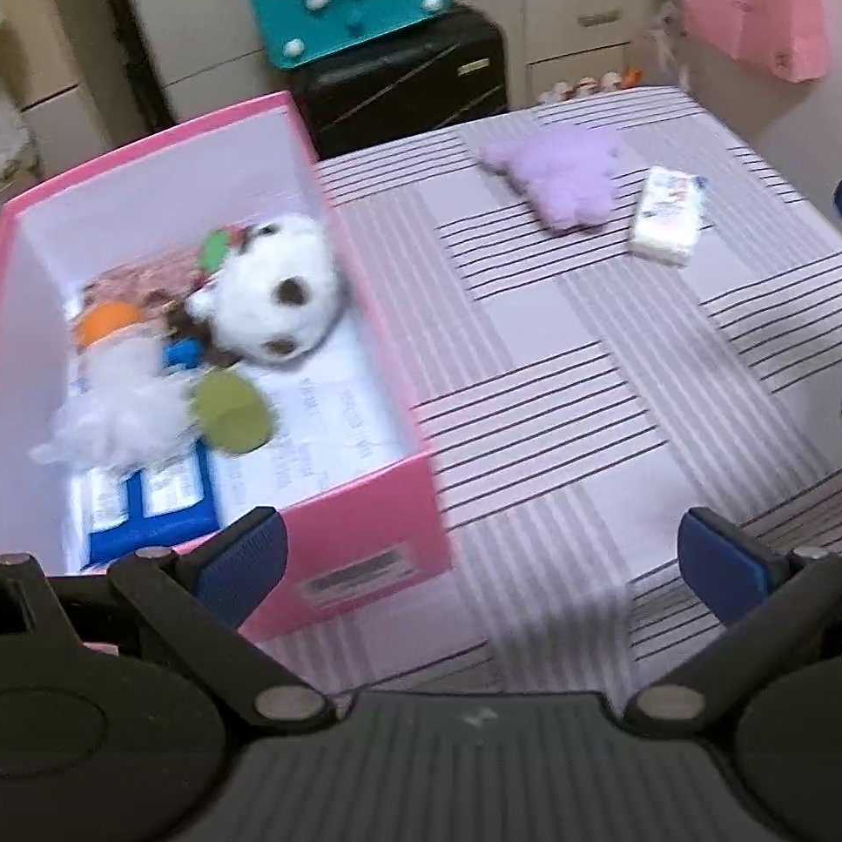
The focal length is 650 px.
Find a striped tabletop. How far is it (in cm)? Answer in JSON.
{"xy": [600, 435], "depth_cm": 33.4}
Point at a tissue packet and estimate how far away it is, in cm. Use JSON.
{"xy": [669, 213], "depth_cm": 41.0}
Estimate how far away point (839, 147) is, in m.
0.946
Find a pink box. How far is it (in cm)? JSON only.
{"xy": [373, 513], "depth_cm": 21.6}
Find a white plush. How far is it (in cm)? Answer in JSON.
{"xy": [272, 300], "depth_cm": 32.3}
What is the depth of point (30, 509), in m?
0.266
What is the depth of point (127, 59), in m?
1.125
